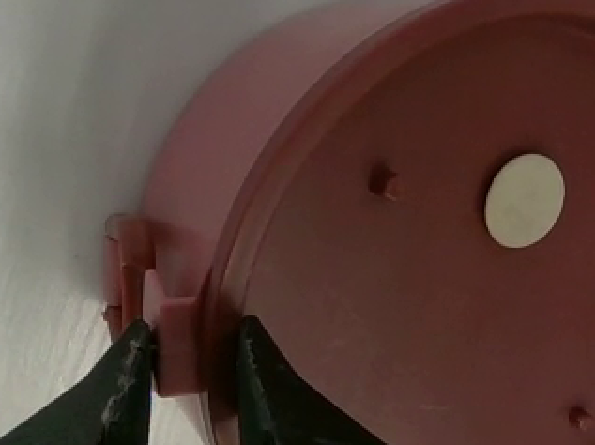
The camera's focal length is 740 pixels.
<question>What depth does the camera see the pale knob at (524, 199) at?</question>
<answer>17.2 centimeters.</answer>
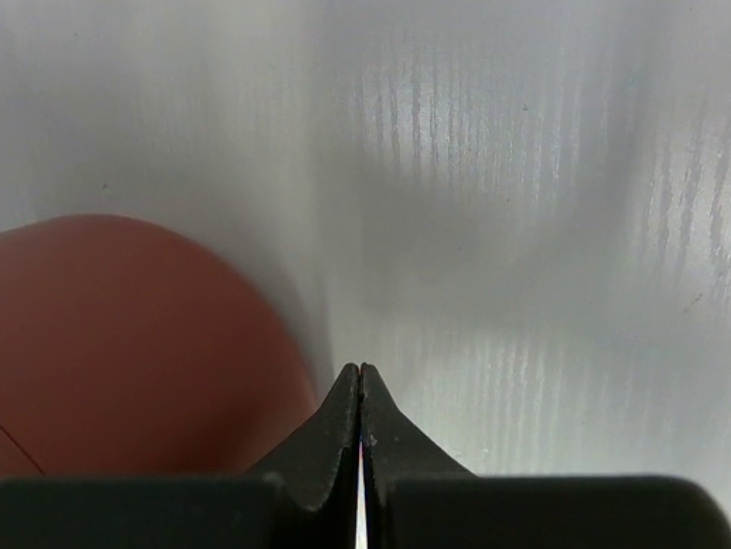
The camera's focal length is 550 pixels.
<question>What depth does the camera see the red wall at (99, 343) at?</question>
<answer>12.8 centimeters.</answer>
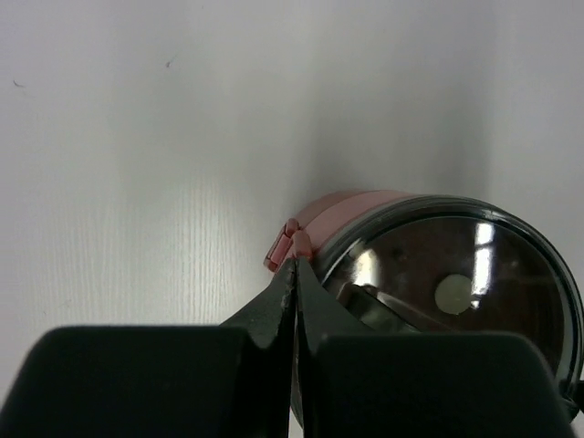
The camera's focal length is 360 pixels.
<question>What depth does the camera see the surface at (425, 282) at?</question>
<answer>17.4 centimeters.</answer>
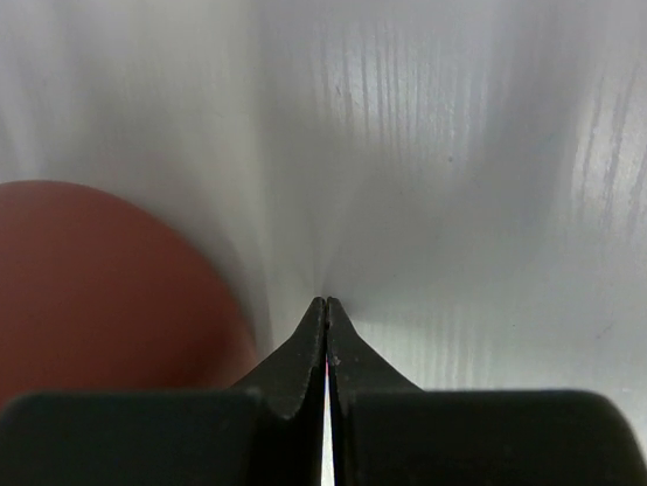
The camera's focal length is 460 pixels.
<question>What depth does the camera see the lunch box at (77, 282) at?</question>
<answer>12.0 centimeters.</answer>
